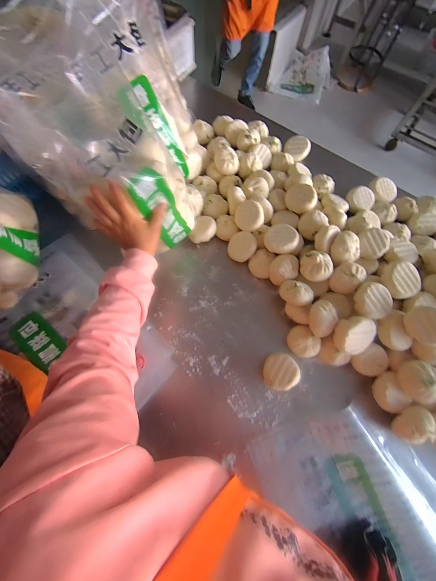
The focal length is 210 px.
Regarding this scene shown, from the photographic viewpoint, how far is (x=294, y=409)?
0.470m

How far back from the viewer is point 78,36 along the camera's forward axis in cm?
36.3

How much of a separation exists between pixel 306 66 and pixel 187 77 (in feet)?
6.176

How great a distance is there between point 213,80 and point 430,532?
276.8 cm

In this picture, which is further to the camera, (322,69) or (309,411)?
(322,69)

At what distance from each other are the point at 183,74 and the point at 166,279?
0.811 meters

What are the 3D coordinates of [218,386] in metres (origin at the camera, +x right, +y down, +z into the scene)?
(0.001, 0.219, 0.481)

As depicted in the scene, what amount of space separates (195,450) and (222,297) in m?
0.338

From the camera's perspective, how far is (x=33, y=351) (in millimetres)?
479

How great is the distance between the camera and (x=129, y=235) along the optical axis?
1.315 ft

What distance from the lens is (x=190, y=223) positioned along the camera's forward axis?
534 mm

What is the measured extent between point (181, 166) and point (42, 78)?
12.05 inches

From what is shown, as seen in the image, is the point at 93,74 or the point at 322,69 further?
the point at 322,69

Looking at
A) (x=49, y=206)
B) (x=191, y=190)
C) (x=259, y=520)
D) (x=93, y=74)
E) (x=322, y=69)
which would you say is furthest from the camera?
(x=322, y=69)

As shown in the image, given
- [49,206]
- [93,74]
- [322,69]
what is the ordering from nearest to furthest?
[93,74], [49,206], [322,69]

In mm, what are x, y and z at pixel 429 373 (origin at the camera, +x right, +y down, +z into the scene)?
(421, 165, 421)

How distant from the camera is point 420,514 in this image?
1.332ft

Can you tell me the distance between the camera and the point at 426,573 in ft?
1.289

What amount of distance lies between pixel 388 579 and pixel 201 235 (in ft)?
2.439

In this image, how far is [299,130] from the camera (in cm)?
201.8

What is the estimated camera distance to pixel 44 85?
42.8 centimetres

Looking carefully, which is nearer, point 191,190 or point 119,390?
point 119,390

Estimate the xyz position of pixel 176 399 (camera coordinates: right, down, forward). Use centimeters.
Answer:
(-9.2, 24.1, 46.7)
